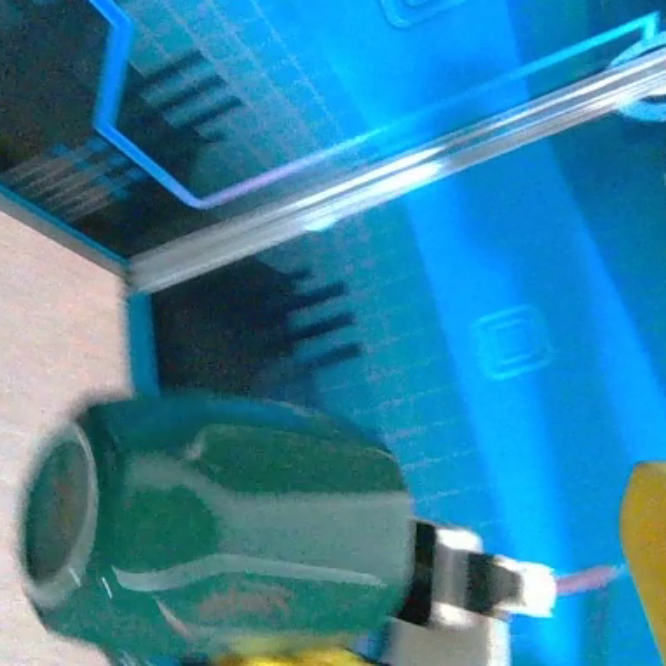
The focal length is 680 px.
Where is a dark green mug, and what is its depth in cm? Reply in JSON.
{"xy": [197, 525], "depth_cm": 18.6}
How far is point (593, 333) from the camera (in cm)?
73.1
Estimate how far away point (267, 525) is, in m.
0.196
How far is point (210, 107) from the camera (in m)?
0.762
